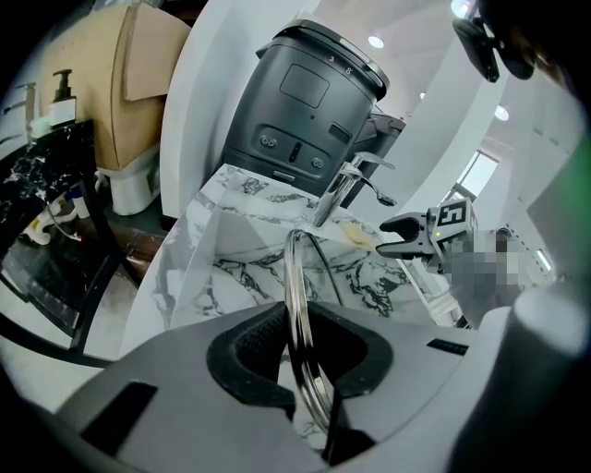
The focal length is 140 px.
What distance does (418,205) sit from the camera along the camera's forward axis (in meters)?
0.435

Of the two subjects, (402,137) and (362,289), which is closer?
(362,289)

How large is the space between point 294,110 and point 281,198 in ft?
1.356

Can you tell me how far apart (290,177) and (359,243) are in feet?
1.413

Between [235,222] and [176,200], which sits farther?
[176,200]

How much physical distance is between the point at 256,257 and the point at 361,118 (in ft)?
2.469

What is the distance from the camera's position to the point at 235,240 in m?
0.267

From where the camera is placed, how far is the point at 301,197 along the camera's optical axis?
0.317 m

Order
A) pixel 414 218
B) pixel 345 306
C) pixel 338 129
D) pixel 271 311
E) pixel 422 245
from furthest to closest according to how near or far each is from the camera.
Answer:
pixel 338 129
pixel 345 306
pixel 414 218
pixel 422 245
pixel 271 311

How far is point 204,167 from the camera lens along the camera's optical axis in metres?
0.697

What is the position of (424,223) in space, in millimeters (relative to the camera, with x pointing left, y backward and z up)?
(-267, -227, 24)

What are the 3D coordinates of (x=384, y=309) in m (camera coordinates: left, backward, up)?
(-0.233, -0.301, -0.193)

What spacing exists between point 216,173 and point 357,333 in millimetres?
280

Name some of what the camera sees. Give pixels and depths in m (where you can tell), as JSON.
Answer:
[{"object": "sink", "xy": [230, 268], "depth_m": 0.292}, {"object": "pot lid", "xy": [293, 277]}, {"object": "slim chrome faucet", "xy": [340, 189], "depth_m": 0.263}]

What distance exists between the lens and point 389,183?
1.663 feet

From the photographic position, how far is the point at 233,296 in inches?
9.82

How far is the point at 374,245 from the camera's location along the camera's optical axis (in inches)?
14.96

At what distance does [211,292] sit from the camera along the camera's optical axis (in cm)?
23.3
